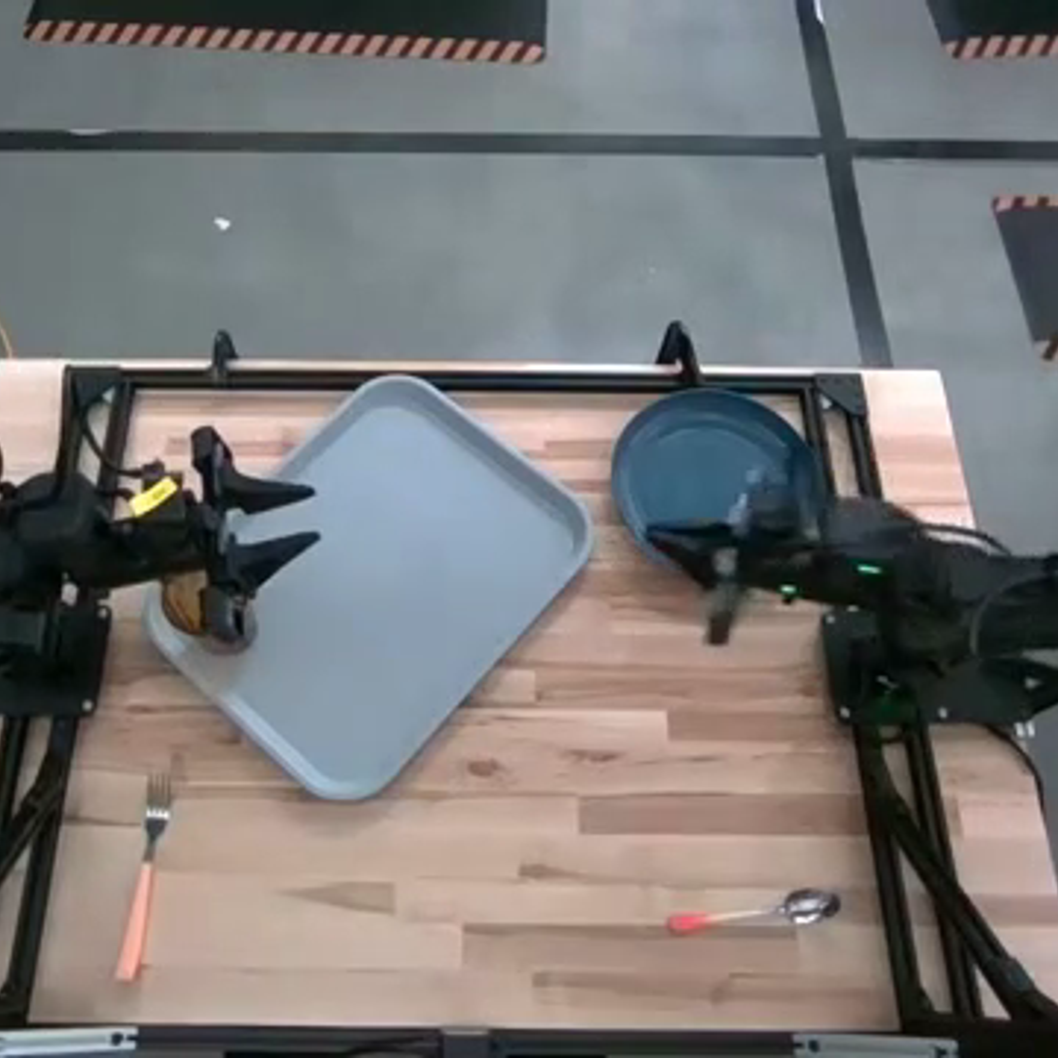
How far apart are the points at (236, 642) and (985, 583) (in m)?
0.626
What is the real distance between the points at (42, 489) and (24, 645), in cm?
25.9
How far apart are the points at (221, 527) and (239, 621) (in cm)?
7.9
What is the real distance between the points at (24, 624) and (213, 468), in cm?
27.2
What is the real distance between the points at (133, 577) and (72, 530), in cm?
8.5
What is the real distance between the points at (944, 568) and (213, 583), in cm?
61.2
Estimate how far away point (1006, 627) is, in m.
0.867
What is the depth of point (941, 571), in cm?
79.9
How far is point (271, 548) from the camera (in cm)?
75.6
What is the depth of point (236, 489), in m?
0.769
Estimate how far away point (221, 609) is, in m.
0.721
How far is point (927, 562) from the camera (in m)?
0.805
